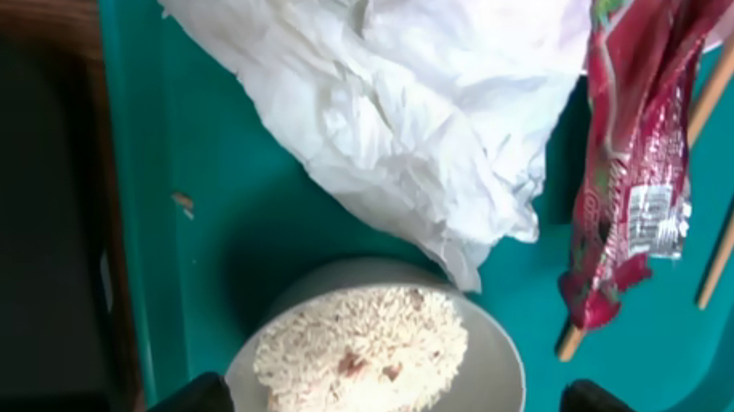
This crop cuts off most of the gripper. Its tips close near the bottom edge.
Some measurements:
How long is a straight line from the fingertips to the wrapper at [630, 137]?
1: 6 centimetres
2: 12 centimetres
2: 12 centimetres
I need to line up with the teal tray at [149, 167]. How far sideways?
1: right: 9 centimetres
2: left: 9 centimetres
2: left: 9 centimetres
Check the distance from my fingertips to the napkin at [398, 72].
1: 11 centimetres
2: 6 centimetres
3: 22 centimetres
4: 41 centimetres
1: 11 centimetres
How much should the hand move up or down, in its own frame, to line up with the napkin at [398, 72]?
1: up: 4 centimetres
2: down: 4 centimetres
1: up: 4 centimetres
